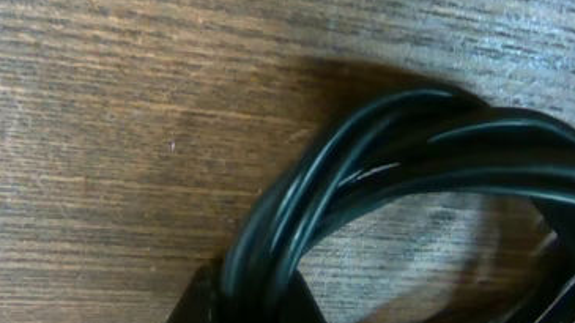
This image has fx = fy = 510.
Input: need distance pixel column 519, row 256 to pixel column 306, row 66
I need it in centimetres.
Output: 6.9 cm
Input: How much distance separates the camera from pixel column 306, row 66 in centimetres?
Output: 8.7 cm
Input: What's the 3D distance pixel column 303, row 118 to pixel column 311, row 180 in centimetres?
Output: 1.2 cm
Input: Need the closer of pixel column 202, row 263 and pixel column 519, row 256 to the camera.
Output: Pixel column 202, row 263
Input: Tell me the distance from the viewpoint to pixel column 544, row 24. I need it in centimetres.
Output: 9.5 cm
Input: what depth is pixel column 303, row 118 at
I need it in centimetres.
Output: 9.1 cm
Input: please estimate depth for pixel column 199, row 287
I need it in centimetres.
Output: 8.4 cm
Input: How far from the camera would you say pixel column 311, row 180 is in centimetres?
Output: 8.7 cm
